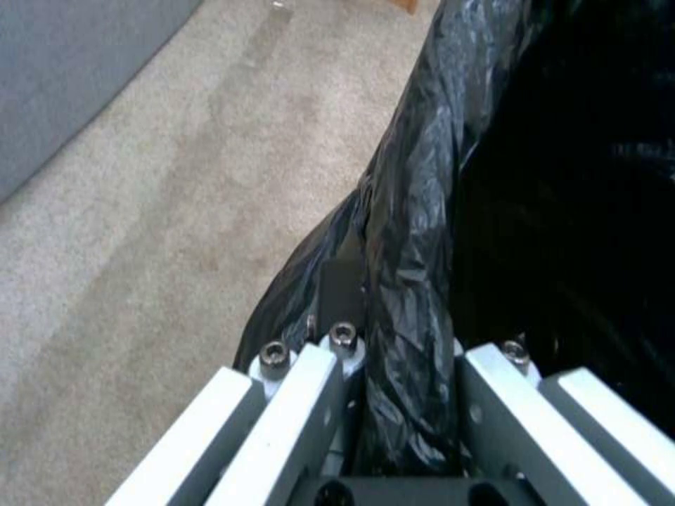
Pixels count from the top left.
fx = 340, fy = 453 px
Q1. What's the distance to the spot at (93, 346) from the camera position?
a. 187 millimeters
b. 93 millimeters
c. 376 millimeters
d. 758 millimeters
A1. c. 376 millimeters

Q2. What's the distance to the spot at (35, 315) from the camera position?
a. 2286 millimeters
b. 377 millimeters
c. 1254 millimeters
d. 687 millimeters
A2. b. 377 millimeters

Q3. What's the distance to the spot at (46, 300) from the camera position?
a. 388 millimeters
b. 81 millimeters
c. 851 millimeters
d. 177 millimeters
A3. a. 388 millimeters

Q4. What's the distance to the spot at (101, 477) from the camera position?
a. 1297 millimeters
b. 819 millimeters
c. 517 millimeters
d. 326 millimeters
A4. d. 326 millimeters

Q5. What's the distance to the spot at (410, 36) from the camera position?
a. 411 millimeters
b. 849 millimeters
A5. b. 849 millimeters

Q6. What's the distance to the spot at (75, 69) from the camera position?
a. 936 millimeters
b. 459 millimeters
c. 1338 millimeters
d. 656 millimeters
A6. b. 459 millimeters

